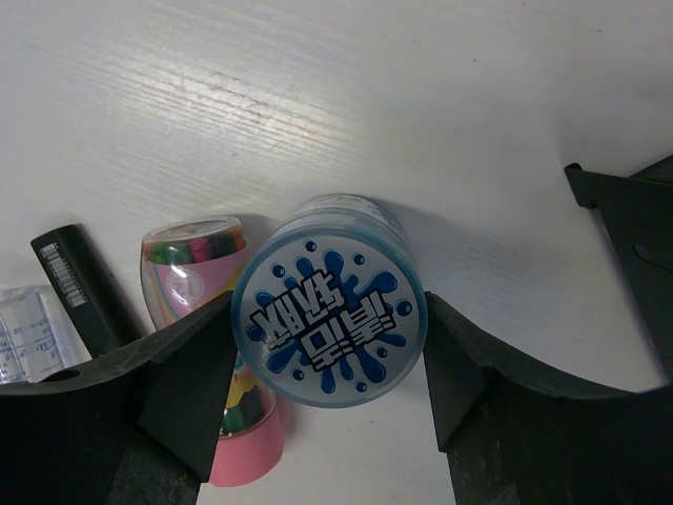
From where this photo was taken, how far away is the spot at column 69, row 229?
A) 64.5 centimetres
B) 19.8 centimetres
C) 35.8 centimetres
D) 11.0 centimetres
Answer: B)
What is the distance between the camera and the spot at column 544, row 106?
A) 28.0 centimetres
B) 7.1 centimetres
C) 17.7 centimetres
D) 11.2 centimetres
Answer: C)
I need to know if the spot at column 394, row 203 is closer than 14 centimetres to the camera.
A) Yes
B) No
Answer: B)
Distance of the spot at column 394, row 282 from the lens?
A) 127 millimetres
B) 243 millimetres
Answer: A)
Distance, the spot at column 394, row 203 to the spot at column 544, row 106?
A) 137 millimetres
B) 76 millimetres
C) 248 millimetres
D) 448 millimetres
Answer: B)
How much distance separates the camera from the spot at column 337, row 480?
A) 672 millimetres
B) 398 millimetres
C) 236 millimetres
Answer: C)
